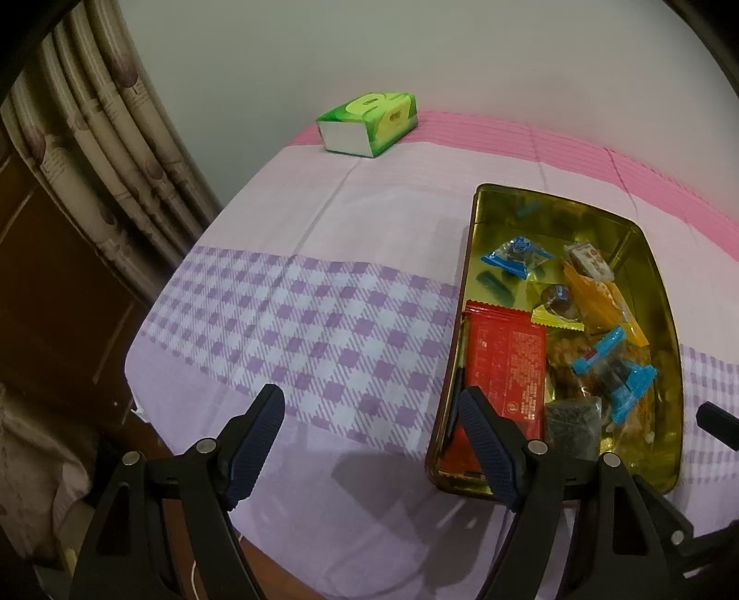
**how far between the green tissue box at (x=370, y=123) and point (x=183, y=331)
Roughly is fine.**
~34cm

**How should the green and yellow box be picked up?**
Grip it gently by its sides so that it doesn't get crushed.

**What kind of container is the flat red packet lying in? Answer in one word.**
Tray

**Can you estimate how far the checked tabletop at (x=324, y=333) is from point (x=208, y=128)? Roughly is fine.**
Around 79cm, point to point.

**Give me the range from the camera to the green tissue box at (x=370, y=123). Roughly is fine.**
31cm, roughly.

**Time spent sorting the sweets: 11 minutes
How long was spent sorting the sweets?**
Sorting the sweets took 11 minutes.

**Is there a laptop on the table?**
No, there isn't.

